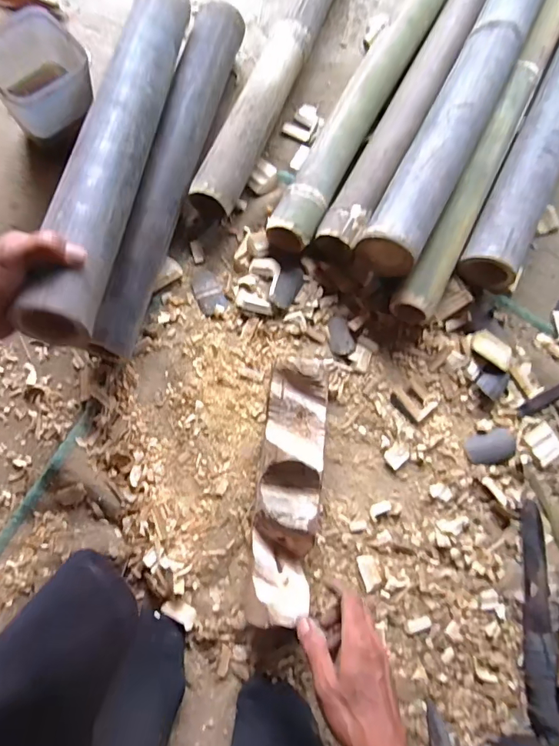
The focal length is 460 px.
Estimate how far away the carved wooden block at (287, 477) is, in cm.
54.3
